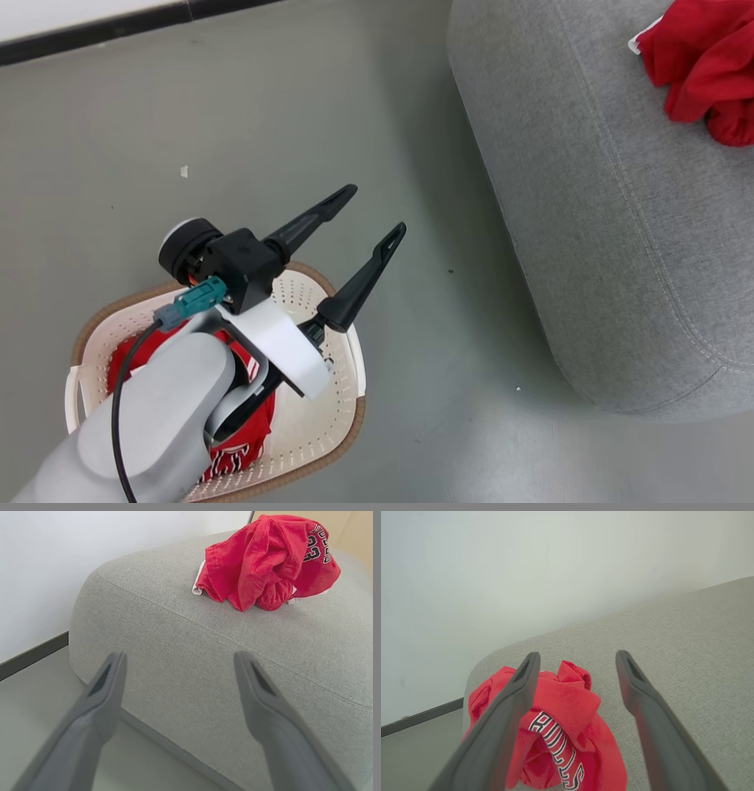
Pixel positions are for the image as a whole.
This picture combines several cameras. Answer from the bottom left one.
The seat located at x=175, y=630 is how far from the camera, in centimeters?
40.0 cm
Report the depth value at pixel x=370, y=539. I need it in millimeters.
1533 mm
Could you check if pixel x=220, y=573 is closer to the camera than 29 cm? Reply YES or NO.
NO
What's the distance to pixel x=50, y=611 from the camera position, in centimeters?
68.4 cm
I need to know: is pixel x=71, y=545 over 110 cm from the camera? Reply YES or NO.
NO
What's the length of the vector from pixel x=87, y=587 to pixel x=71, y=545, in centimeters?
23.9 cm
